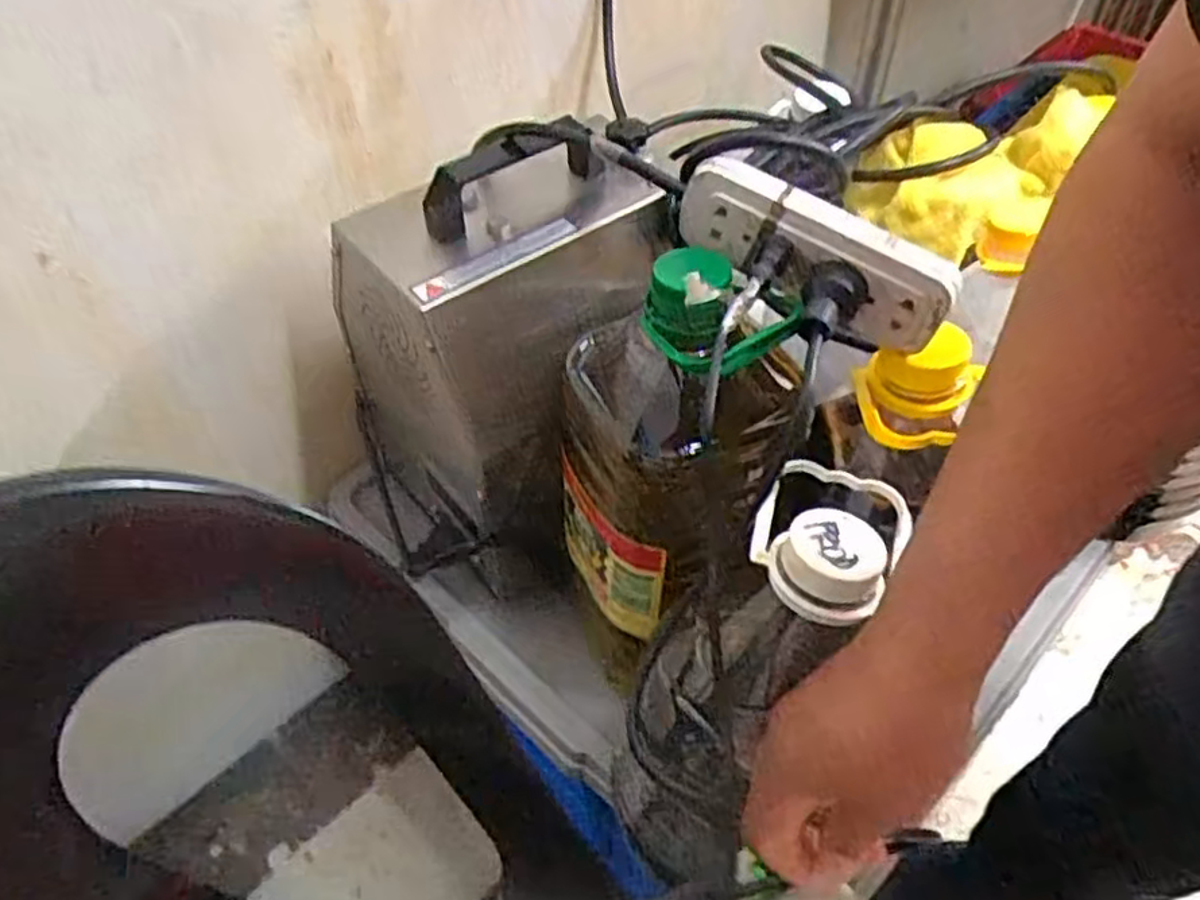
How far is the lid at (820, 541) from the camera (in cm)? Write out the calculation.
Opposite edges: (873, 479), (806, 620)
Real size ~ 8.4 cm
Size in the image = sqrt((873 - 806)**2 + (620 - 479)**2) = 156 px
Focal length ~ 850 px
Distance from the camera = focal length * real size / size in the image = 850 * 8.4 / 156 = 45.8 cm
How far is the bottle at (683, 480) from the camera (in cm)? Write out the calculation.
Opposite edges: (790, 304), (623, 675)
Real size ~ 26.0 cm
Size in the image = sqrt((790 - 623)**2 + (675 - 304)**2) = 407 px
Distance from the camera = focal length * real size / size in the image = 850 * 26.0 / 407 = 54.3 cm
